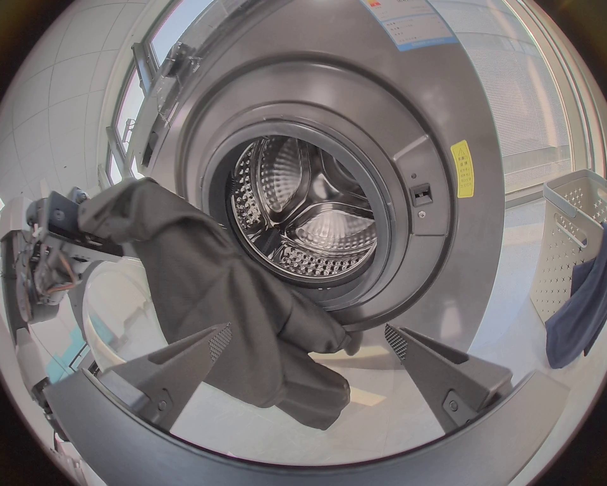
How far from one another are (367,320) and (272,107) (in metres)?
0.351

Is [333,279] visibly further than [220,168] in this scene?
Yes

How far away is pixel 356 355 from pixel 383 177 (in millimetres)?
415

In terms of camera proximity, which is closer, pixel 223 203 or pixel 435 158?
pixel 435 158

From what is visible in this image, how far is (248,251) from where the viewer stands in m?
0.373

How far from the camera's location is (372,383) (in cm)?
34.7

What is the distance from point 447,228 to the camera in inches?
5.65

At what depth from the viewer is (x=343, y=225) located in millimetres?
515

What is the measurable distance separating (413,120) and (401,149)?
0.031 m

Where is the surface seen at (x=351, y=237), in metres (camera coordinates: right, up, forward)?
(0.150, 0.017, 0.517)

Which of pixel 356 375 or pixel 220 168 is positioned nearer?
pixel 220 168

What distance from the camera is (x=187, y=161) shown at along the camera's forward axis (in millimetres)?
229

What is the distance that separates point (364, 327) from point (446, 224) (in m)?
0.226

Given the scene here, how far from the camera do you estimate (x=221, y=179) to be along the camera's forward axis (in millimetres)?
253

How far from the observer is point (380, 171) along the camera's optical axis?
0.148 m

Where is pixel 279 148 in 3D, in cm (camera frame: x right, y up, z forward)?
(-7.8, 29.5, 46.9)

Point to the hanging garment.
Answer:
[233, 304]

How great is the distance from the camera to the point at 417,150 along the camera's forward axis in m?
0.124
